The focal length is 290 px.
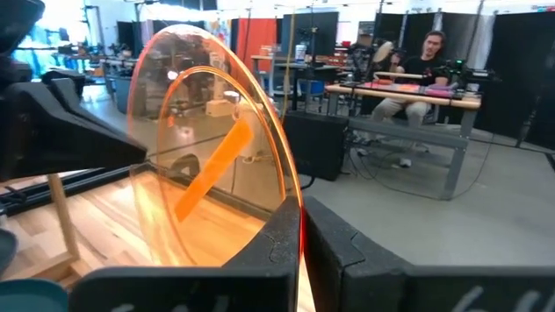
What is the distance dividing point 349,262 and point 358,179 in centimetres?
284.6

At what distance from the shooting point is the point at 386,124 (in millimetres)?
2670

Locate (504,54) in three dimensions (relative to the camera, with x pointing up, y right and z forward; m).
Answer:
(1.408, 3.153, 3.959)

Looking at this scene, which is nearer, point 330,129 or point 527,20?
point 330,129

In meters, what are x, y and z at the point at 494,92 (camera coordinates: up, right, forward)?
(0.924, 3.158, 4.138)

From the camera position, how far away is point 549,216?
93.33 inches

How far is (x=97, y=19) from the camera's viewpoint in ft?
14.848

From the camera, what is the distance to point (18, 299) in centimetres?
31.5

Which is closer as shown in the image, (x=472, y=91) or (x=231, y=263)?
(x=231, y=263)

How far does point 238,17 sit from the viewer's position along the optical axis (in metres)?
4.792

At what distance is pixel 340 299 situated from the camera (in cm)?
6.2

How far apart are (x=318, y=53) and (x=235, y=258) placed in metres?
3.206

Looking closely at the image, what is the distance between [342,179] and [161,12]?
14.039ft

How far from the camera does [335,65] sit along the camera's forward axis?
328.2 centimetres

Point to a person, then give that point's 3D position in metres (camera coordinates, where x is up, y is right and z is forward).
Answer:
(426, 51), at (1.128, 1.600, 3.065)

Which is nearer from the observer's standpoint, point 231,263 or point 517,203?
point 231,263

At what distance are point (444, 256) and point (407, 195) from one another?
803mm

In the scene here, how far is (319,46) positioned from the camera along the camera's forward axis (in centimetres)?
301.3
